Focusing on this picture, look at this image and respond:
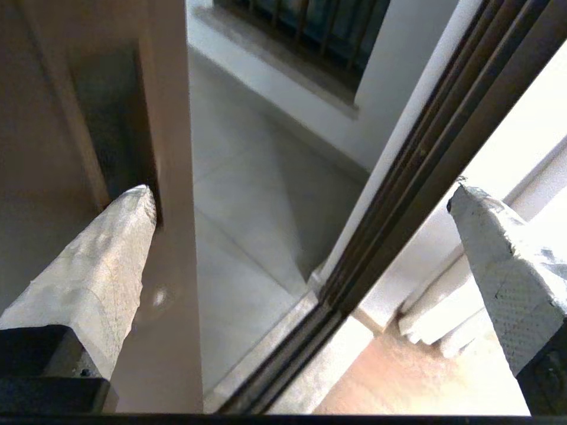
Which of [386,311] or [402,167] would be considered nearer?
[402,167]

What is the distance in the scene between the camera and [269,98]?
1640mm

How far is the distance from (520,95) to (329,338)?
2.599 ft

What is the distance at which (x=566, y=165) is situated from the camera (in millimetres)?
605

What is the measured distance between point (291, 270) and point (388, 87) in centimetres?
66.8

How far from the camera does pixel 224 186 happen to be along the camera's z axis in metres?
1.433

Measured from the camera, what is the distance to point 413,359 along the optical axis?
1.097m

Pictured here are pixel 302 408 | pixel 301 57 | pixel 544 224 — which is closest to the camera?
pixel 544 224

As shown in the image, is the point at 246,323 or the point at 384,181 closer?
the point at 384,181

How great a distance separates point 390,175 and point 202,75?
1.262m

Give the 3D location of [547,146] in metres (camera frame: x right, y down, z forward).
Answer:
(0.406, -0.102, 0.603)

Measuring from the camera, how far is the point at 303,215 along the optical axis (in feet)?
4.646

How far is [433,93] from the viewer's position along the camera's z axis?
62.4 cm

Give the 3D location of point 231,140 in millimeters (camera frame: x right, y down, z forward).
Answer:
(-215, -295, 1565)

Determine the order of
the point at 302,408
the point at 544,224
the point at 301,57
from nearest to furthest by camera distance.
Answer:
the point at 544,224
the point at 302,408
the point at 301,57

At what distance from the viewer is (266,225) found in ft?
4.489

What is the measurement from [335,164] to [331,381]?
2.795 feet

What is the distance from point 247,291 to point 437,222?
25.07 inches

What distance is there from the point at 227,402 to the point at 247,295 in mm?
315

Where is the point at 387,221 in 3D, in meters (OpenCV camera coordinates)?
(0.231, 0.019, 0.865)

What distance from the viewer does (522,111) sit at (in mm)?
591

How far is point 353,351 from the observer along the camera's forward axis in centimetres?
109.1

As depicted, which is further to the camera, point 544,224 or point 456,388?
point 456,388
